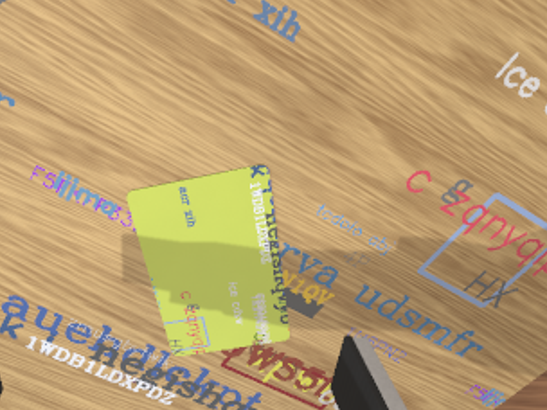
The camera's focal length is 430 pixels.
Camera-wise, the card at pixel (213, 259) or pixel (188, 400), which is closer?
card at pixel (213, 259)
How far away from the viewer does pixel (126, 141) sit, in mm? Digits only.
144
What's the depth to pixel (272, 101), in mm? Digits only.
150
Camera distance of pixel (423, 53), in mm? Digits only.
155
